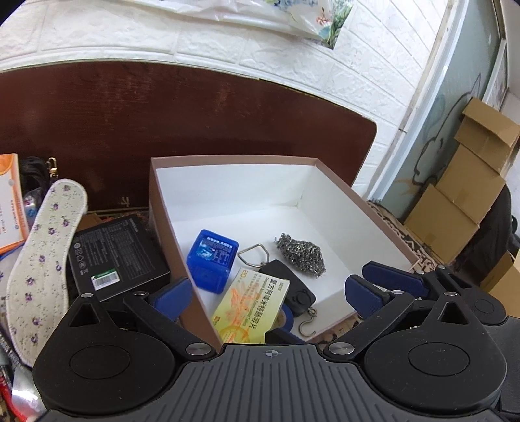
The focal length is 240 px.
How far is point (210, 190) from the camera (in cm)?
36.6
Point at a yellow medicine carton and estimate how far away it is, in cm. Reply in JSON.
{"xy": [250, 308], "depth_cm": 26.2}
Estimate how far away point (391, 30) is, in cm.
39.4
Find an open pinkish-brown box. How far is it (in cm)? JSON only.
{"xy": [336, 211], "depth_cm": 43.0}
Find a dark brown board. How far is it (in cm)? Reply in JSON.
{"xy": [195, 114], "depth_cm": 31.1}
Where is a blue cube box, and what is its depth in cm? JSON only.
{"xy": [211, 260], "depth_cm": 27.7}
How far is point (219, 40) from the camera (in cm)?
27.5
